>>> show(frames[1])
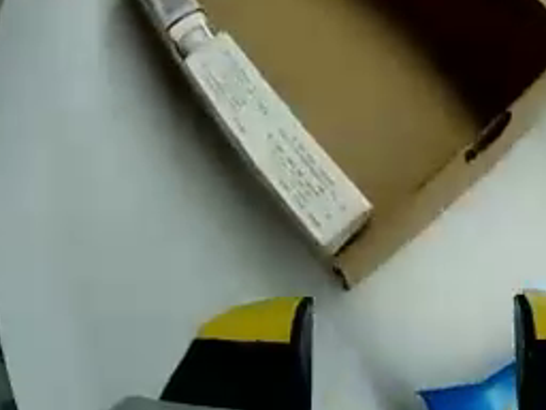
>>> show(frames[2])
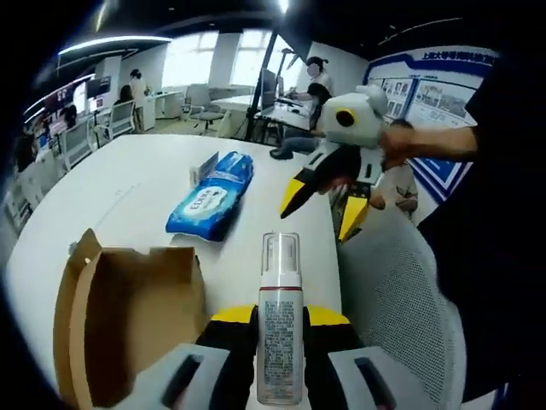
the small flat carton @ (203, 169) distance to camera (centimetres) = 40.7
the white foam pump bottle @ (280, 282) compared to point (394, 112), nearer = white foam pump bottle @ (280, 282)
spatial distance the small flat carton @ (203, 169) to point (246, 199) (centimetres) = 13.7
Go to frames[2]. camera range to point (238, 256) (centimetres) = 31.2
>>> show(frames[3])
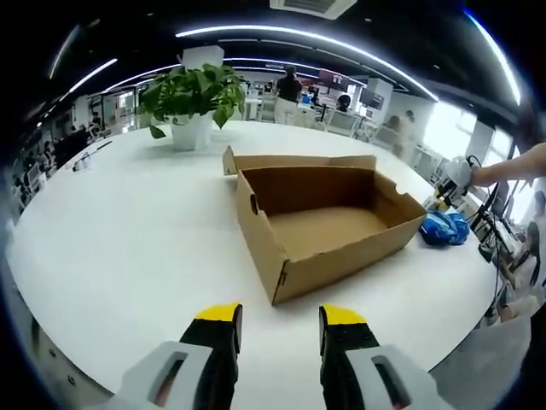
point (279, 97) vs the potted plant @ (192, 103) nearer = potted plant @ (192, 103)
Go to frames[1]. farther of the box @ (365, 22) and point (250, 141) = box @ (365, 22)
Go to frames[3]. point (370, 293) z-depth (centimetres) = 21.6
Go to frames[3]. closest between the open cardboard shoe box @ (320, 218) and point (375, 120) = open cardboard shoe box @ (320, 218)
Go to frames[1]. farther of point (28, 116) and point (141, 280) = point (28, 116)
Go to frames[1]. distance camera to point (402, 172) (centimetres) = 24.7
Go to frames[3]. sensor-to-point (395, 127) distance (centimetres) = 223.2
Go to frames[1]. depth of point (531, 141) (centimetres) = 23.9
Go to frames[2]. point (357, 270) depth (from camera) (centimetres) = 33.0
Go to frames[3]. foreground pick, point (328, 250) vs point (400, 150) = point (328, 250)
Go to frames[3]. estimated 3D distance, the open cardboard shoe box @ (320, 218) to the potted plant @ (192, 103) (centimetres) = 44.7
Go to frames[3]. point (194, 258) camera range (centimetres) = 22.0
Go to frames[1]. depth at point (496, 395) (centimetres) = 16.0
